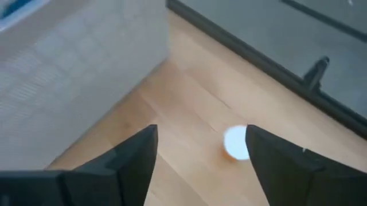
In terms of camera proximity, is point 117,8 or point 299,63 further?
point 299,63

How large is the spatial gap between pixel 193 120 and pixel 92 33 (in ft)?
0.659

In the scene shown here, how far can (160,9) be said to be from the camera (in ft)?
0.881

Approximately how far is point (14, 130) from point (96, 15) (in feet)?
0.544

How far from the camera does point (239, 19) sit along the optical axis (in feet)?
1.290

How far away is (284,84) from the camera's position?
33.8cm

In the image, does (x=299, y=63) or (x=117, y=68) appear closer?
(x=117, y=68)

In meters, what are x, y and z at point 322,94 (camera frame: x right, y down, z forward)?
(0.231, -0.014, 0.307)

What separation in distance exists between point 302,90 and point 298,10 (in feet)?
0.641

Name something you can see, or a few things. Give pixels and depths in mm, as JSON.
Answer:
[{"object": "white cap", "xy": [235, 142], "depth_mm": 241}]

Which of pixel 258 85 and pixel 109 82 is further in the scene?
pixel 258 85

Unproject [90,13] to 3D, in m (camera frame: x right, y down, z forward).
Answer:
(-0.095, -0.093, 0.190)

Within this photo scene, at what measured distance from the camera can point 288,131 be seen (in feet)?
1.015

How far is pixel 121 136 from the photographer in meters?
0.324

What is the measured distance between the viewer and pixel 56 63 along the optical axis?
0.656 feet

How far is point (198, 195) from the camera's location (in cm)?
28.2

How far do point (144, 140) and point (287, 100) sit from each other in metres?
0.319

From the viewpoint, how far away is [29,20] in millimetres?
153
